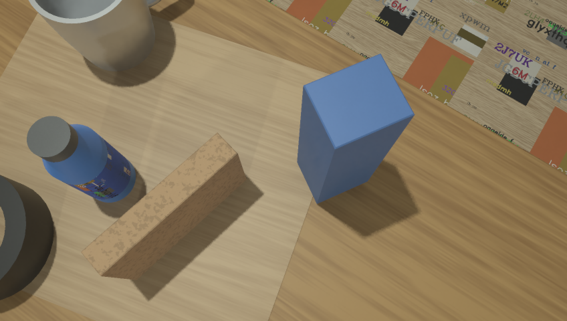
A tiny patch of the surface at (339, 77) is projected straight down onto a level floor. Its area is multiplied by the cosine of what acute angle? 0 degrees
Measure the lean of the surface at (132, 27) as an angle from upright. 3 degrees
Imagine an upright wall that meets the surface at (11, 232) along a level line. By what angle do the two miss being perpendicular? 0 degrees
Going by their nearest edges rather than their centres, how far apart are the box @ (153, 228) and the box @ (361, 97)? 50 millimetres
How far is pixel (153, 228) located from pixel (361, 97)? 178 millimetres
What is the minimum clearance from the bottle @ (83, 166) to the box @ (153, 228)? 42 millimetres
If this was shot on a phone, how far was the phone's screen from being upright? 74 degrees
